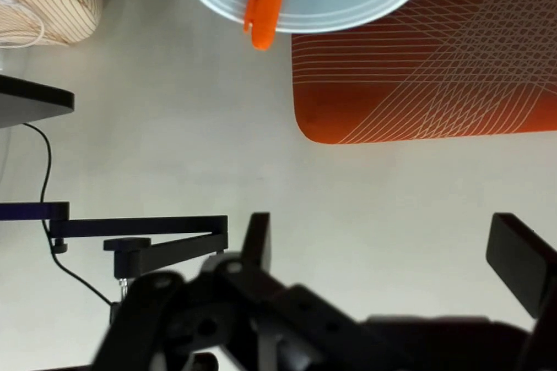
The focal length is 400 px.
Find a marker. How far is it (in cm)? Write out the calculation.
Position in the image: (265, 15)
Opposite edges: (245, 10), (278, 17)
Size in pixels = √((278 - 245)² + (17 - 10)²) = 34 px
True size ≈ 1.5 cm
Depth = focal length × true size / size in pixels = 400 × 1.5 / 34 = 17.6 cm
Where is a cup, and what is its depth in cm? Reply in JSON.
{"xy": [332, 10], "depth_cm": 19.1}
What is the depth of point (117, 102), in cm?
115.5
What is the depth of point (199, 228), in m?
0.604
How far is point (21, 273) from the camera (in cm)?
123.6
